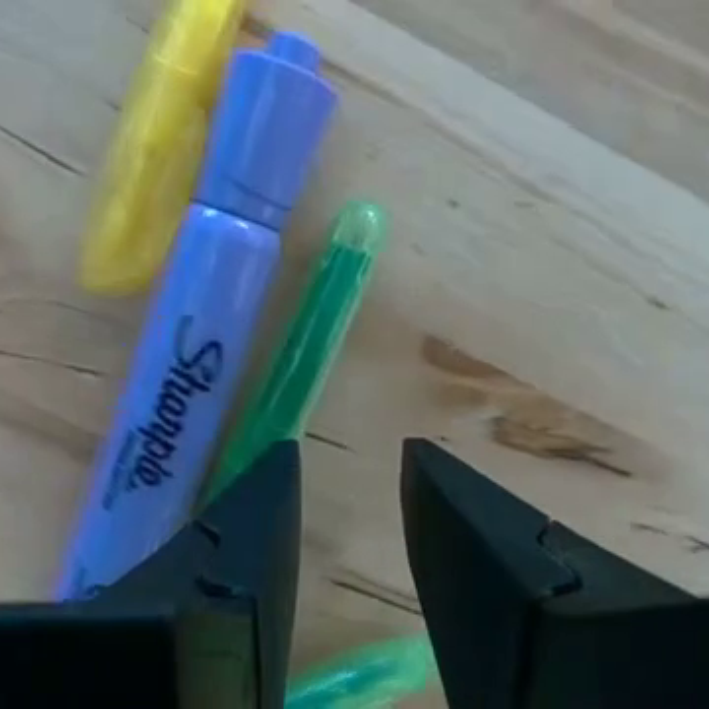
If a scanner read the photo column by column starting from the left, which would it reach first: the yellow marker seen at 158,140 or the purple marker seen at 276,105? the yellow marker
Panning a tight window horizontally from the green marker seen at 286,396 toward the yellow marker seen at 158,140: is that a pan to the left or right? left
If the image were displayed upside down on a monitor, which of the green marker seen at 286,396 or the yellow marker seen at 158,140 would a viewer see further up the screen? the green marker
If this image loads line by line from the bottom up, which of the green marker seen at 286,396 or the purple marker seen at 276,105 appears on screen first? the green marker
